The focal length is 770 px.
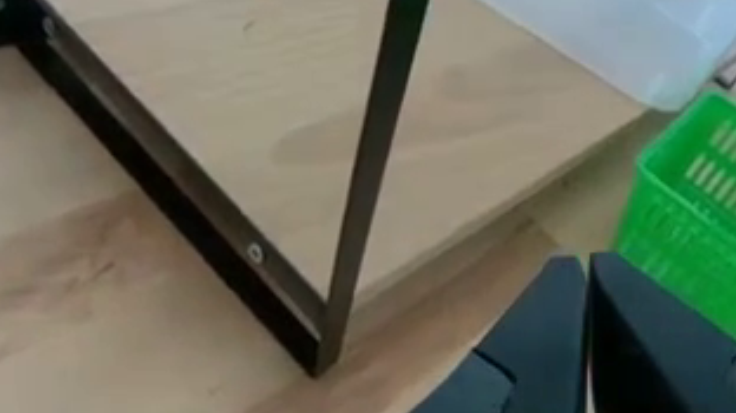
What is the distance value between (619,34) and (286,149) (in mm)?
201

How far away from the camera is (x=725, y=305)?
33.5cm

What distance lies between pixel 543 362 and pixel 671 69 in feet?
1.170

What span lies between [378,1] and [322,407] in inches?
8.00

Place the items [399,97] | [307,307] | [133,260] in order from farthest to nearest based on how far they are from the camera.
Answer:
[133,260] > [307,307] > [399,97]

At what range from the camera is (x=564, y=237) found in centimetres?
36.9

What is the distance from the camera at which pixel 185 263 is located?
0.307 metres

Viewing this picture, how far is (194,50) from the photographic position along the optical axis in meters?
0.322

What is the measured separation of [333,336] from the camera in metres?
0.268

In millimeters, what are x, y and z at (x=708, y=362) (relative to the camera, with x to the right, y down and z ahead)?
(32, 15, 68)

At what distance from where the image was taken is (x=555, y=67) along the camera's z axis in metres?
0.392

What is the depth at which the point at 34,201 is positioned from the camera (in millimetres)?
309

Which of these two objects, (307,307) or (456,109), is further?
(456,109)

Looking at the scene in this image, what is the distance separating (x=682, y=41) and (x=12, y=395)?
330mm

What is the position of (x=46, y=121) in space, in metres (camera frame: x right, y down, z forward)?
(-0.127, -0.035, 0.336)

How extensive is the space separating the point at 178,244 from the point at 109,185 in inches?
1.49

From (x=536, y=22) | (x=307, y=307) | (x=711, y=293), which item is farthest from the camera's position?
(x=536, y=22)

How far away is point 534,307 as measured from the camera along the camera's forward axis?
0.085 m

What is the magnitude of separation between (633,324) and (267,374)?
0.220 m

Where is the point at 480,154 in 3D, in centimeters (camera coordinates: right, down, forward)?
(4.9, -2.2, 32.6)

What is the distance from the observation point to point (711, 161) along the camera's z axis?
0.410 m

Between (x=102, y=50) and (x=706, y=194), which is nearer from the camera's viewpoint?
(x=102, y=50)

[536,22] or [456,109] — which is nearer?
[456,109]
